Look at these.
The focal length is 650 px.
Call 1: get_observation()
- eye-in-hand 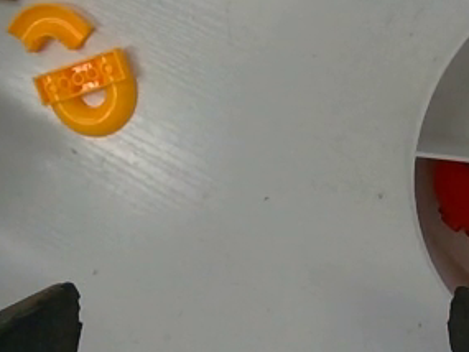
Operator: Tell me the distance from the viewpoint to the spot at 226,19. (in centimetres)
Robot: 32.5 centimeters
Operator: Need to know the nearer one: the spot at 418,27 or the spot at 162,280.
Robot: the spot at 418,27
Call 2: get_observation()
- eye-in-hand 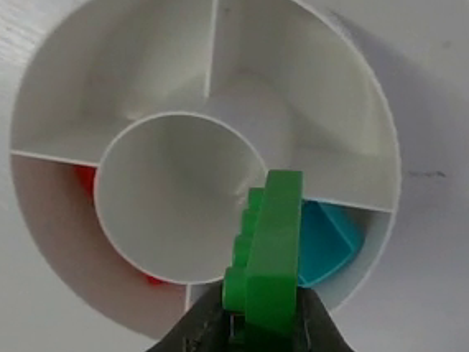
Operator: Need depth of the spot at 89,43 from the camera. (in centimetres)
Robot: 27.5 centimeters
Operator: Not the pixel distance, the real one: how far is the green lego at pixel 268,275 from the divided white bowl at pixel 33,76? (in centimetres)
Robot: 15.4 centimeters
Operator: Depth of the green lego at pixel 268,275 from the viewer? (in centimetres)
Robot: 12.6 centimeters
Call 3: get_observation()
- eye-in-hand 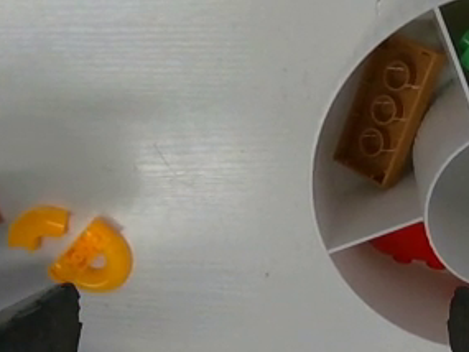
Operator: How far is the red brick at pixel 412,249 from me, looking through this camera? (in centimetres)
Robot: 29.0 centimeters
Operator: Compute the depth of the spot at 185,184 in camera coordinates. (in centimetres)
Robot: 37.0 centimeters
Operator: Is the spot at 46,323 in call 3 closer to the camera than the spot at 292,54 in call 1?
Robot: yep
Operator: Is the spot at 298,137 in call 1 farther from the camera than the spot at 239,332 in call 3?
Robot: nope
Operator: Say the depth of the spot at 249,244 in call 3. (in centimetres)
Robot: 37.5 centimeters
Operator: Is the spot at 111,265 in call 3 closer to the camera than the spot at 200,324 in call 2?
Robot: nope
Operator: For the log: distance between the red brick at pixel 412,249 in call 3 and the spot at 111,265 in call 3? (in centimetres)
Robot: 18.8 centimeters
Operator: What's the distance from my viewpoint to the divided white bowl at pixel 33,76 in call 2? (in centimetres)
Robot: 24.5 centimeters
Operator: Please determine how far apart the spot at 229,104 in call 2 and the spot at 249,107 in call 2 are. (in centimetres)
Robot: 1.2 centimeters
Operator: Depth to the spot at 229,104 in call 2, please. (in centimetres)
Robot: 23.5 centimeters
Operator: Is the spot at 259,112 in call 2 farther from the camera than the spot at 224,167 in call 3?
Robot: nope
